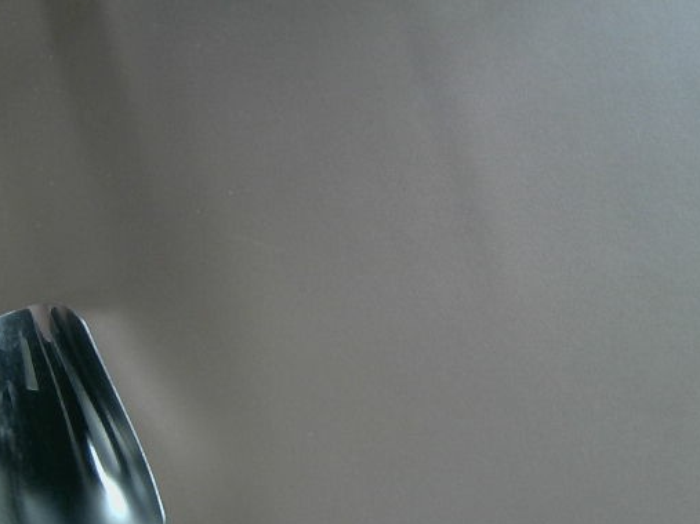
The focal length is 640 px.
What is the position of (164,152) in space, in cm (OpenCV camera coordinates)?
(-8.2, -4.9, 28.1)

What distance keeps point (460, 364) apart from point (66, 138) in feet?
0.661

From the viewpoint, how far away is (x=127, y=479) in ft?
0.842

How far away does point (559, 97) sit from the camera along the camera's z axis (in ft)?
0.952

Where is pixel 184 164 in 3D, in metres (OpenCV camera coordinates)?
(-0.073, -0.043, 0.281)

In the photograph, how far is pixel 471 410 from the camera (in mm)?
285

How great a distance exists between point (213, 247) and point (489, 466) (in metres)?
0.157

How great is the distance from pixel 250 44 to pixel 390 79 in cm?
6.4

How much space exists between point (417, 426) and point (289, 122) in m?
0.147

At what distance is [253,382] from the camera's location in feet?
0.921

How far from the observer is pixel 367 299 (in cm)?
28.4

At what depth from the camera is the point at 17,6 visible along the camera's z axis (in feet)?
0.918

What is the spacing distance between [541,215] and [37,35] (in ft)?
0.778

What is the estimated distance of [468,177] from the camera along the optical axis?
0.287m

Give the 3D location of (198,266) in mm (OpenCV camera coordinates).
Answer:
(-67, 2, 281)

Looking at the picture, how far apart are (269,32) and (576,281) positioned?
17.5cm

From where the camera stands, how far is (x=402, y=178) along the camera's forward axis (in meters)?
0.286

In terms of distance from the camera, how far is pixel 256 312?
281mm
